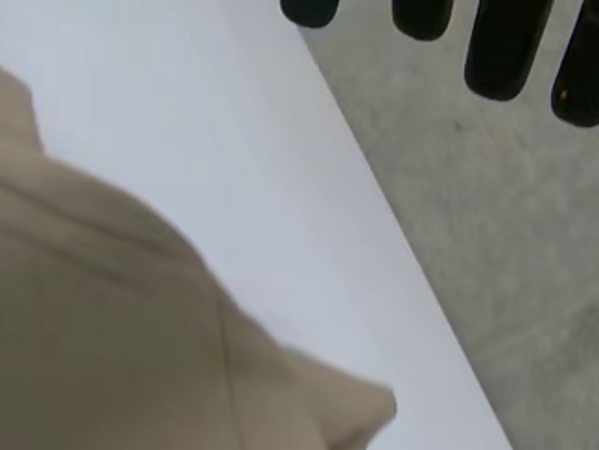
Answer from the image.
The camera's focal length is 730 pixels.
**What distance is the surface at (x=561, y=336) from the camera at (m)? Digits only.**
0.621

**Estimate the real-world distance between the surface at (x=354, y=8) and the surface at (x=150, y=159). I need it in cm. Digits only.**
40.5

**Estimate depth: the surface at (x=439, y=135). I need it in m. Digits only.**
0.732

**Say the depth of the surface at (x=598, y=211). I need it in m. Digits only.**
0.624

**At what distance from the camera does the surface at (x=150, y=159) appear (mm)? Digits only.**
517

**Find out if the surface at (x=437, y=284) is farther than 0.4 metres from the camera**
Yes.

